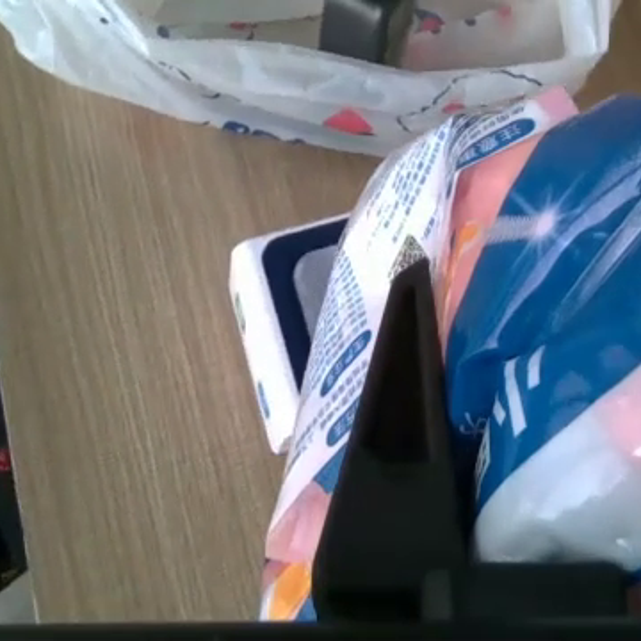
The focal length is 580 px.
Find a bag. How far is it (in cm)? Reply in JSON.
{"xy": [214, 61], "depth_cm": 26.3}
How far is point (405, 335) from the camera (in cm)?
9.4
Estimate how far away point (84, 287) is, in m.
0.285
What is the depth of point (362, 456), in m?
0.083
